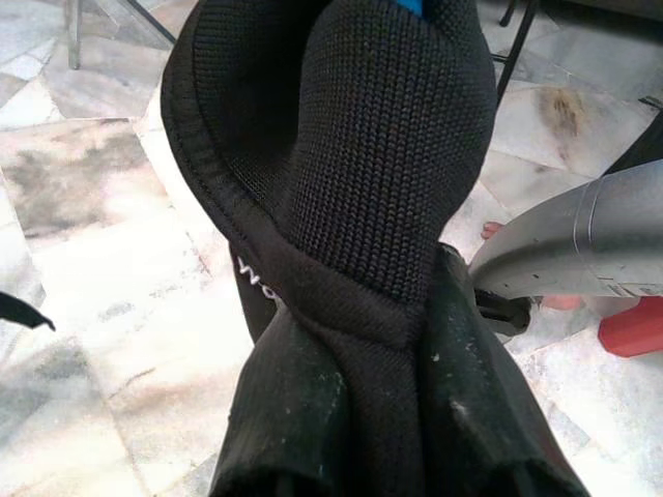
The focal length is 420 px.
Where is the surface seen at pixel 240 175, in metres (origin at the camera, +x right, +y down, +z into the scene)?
(-0.019, -0.016, 0.087)

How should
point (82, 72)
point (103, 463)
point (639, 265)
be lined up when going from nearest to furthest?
point (639, 265) → point (103, 463) → point (82, 72)

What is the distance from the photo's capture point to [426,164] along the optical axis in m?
0.062

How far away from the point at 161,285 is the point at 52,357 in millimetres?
232

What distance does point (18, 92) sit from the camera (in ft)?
3.354

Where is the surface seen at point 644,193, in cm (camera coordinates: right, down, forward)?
(20.7, -3.8, 27.0)

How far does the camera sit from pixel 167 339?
0.794 meters

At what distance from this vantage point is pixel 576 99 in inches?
40.75

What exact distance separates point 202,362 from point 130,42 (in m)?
0.868

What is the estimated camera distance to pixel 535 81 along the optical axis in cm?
105.6

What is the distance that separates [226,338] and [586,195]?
0.662 m

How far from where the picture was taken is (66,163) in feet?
3.102

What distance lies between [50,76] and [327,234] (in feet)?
4.231

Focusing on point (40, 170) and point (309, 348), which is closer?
point (309, 348)

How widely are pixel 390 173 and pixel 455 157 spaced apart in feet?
0.039

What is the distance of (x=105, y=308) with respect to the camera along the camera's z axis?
81.5cm

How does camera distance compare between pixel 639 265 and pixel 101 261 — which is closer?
pixel 639 265

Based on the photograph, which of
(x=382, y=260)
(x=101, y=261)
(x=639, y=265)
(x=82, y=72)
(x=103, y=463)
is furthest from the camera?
(x=82, y=72)

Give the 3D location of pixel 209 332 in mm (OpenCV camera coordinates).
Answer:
(-233, 158, 801)

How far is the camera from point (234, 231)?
0.303ft

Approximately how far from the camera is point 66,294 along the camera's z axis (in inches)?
32.42

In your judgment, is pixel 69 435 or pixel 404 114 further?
pixel 69 435

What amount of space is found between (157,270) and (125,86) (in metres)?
0.513
